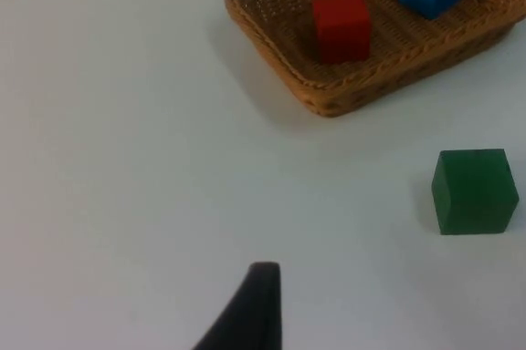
Input: Seen from the camera, which is farther off, the basket at (365, 91) or the green cube at (473, 192)?
Options: the green cube | the basket
Output: the basket
Input: The green cube at (473, 192): how wide?
Options: 25.0 centimetres | 13.1 centimetres | 6.8 centimetres | 3.6 centimetres
Output: 6.8 centimetres
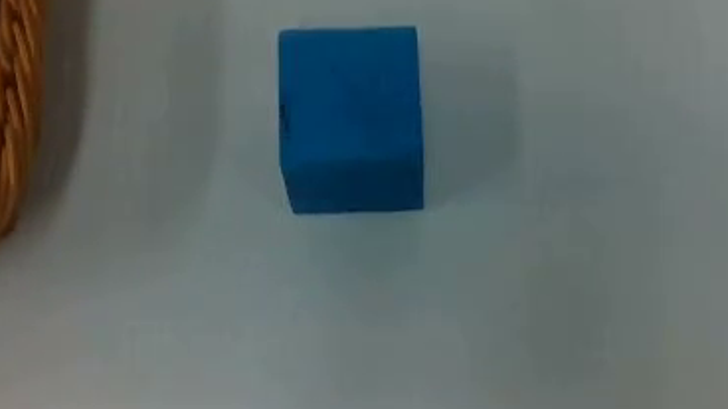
Input: The blue cube at (351, 117): how wide?
Options: 4.8 centimetres | 23.1 centimetres | 10.5 centimetres
Output: 4.8 centimetres
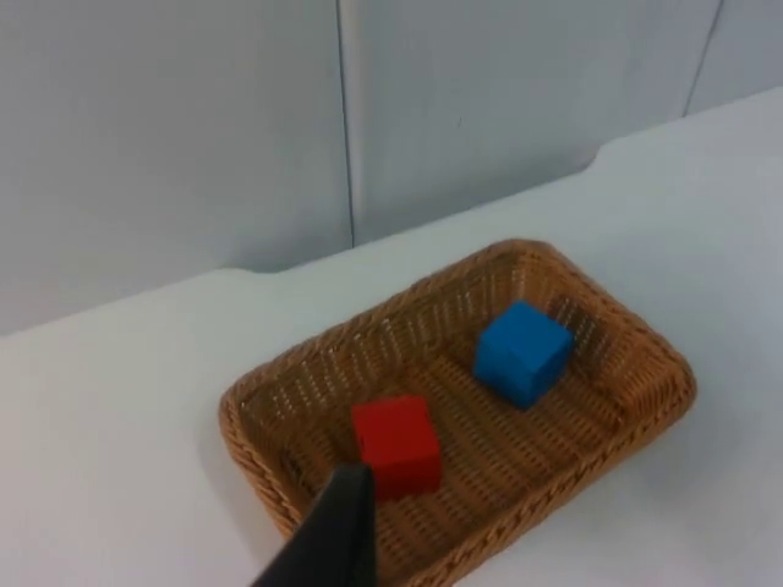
Input: The red cube at (398, 444): how wide?
Options: 5.1 centimetres | 3.1 centimetres
Output: 5.1 centimetres
